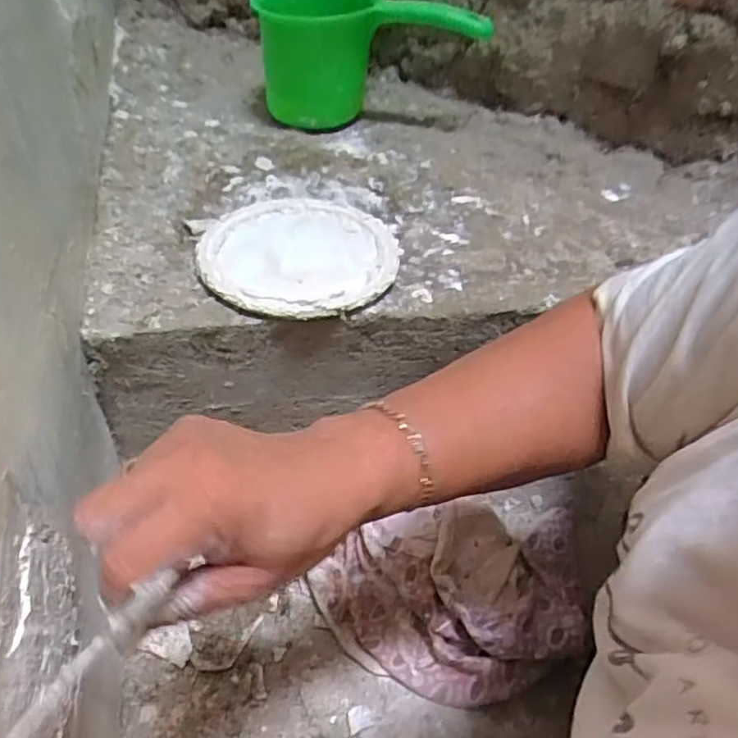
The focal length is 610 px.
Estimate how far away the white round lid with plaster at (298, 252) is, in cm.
55.5
